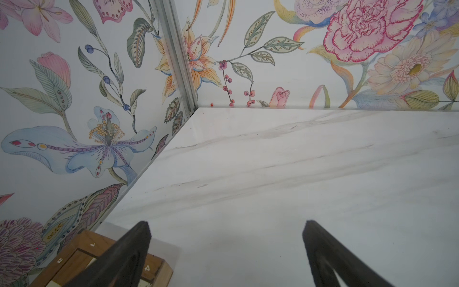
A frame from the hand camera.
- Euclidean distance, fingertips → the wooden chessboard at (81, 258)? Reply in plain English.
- Distance from the fingertips to the wooden chessboard at (81, 258): 188 millimeters.
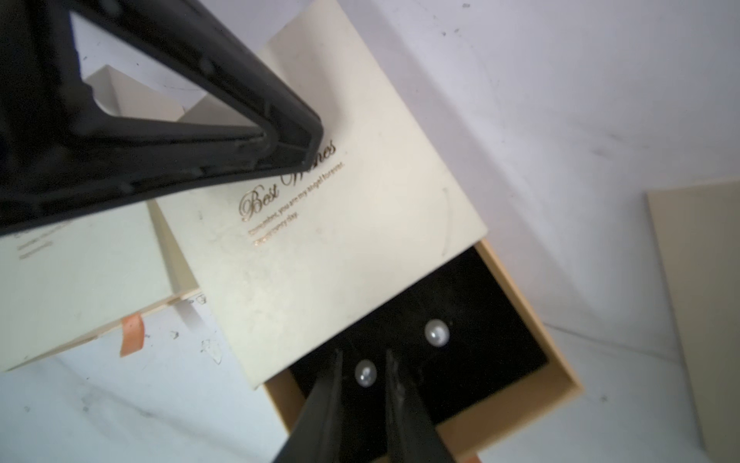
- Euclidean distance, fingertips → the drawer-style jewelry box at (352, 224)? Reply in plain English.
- Distance from the fingertips to the drawer-style jewelry box at (352, 224): 52 millimeters.
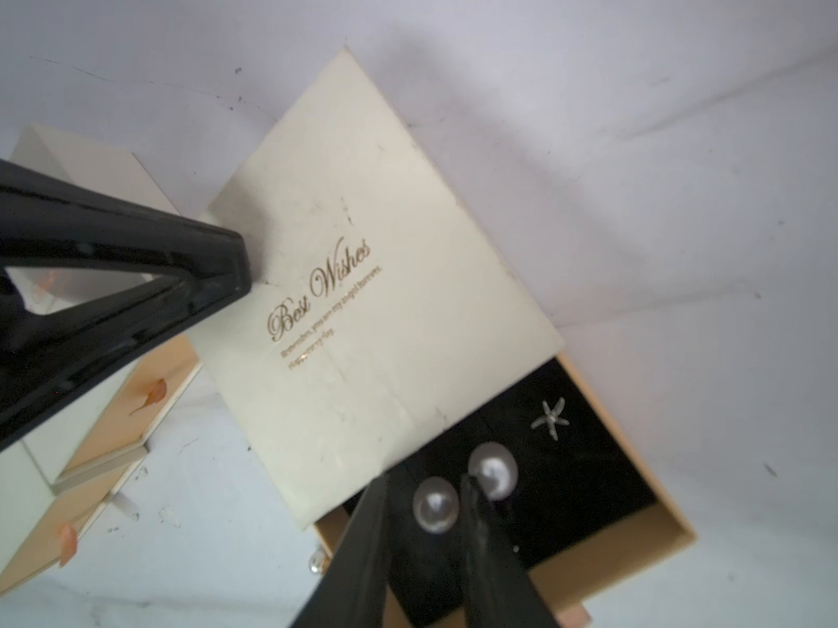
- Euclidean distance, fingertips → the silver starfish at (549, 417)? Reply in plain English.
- Distance from the fingertips to the silver starfish at (549, 417): 40 millimeters.
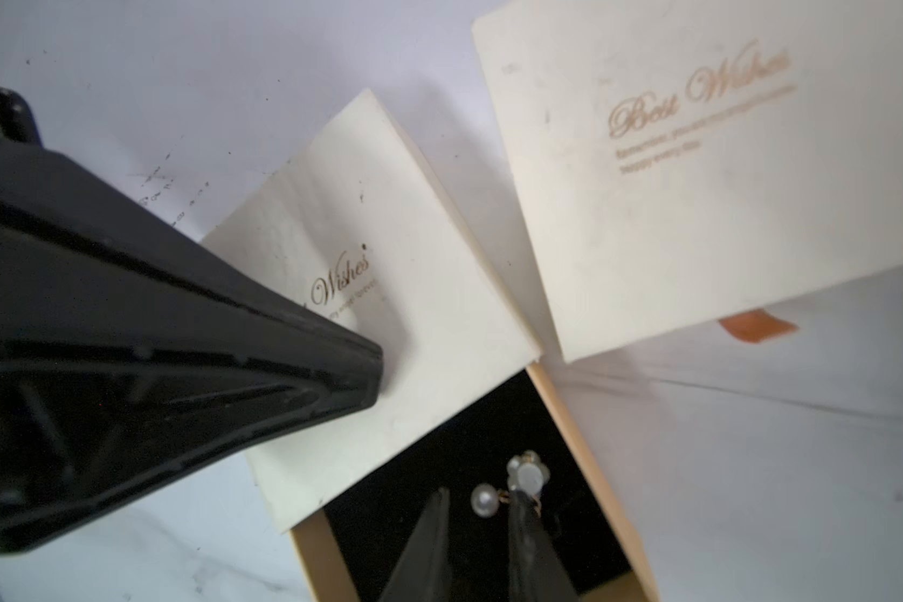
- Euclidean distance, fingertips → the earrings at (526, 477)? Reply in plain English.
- Distance from the fingertips to the earrings at (526, 477): 16 millimeters.
